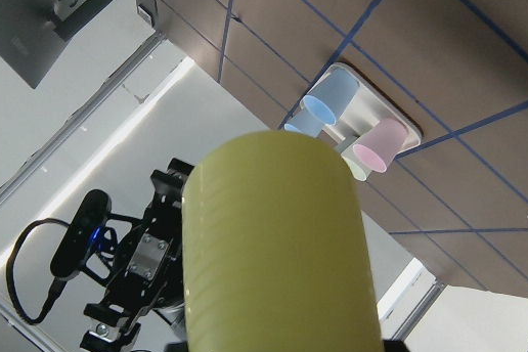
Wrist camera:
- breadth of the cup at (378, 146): 7 centimetres
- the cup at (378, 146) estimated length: 10 centimetres
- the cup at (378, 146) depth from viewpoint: 87 centimetres
